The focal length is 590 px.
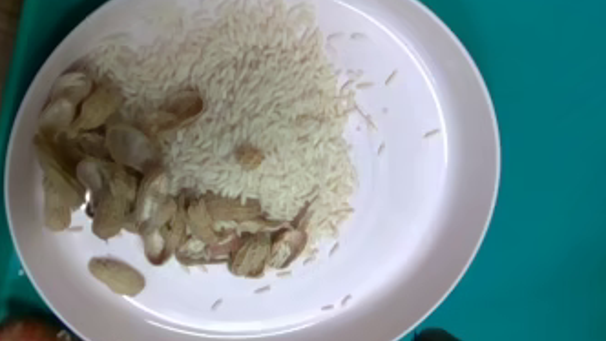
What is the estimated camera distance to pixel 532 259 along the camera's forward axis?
0.956 ft

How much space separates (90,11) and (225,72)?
5.3 centimetres

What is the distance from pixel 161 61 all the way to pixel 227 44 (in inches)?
0.96

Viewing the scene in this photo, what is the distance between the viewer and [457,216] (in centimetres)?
25.5

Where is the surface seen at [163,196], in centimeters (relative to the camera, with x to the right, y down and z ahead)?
(-5.1, 0.9, 21.2)

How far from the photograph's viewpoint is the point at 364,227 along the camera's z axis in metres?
0.260

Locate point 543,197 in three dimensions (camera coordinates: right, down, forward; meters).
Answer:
(0.102, 0.011, 0.276)

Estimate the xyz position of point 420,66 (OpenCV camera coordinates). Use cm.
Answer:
(4.3, -3.9, 22.9)

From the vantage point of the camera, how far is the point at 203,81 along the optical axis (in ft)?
0.691

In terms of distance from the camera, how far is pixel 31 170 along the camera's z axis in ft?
0.692

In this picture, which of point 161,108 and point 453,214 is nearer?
point 161,108

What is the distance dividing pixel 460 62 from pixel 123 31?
12.0 cm

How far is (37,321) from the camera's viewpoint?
0.824 ft

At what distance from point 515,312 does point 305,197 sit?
13.3 cm

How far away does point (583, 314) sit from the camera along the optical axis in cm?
31.3

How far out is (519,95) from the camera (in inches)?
9.88

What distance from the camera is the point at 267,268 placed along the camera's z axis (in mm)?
250

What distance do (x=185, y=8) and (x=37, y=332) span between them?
0.155 m

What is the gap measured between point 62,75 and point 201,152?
0.057 meters

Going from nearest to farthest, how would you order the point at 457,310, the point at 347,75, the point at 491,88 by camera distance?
the point at 347,75
the point at 491,88
the point at 457,310

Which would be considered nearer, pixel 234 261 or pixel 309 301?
pixel 234 261

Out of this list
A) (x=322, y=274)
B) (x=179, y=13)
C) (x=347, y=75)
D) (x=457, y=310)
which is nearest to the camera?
(x=179, y=13)

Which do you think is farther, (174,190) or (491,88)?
(491,88)
